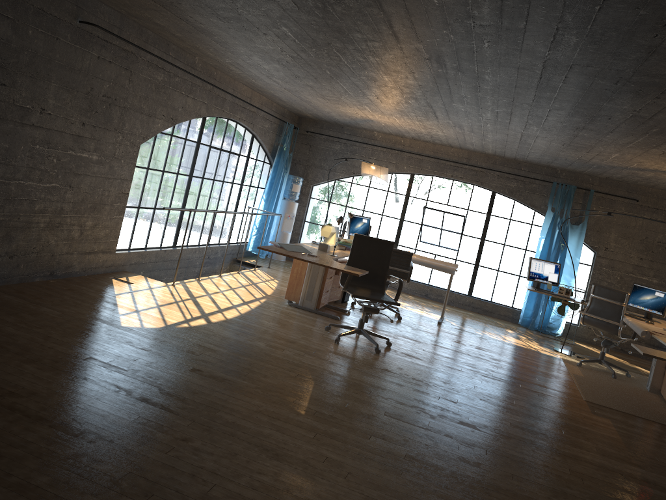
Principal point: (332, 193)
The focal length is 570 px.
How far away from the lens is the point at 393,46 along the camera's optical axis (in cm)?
424

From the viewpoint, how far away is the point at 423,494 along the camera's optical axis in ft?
9.44

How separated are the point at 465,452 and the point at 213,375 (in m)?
1.68

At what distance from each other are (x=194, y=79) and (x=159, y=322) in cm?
315

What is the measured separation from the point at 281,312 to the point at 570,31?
4059 millimetres

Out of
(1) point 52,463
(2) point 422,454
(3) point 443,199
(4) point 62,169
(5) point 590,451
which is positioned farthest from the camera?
(3) point 443,199

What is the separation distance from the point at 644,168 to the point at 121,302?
20.2 ft

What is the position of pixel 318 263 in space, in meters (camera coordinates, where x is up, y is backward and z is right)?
(-0.60, -4.97, -0.13)

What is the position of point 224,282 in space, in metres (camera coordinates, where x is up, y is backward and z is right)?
(-1.06, -6.93, -1.31)

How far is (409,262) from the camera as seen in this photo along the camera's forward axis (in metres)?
7.14

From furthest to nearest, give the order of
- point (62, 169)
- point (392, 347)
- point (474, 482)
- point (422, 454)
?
point (392, 347)
point (62, 169)
point (422, 454)
point (474, 482)

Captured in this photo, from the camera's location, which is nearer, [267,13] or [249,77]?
[267,13]

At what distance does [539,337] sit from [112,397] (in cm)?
669

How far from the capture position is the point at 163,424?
297cm

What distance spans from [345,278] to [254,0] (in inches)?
116

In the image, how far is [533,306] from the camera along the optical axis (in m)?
8.82

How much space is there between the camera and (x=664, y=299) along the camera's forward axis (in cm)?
682

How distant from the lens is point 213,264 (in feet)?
27.2

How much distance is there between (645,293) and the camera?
701 cm

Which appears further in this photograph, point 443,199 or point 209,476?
point 443,199

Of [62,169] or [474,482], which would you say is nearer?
[474,482]

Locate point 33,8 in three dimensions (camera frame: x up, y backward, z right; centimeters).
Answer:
(141, -439, -229)

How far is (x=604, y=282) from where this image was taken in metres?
8.73
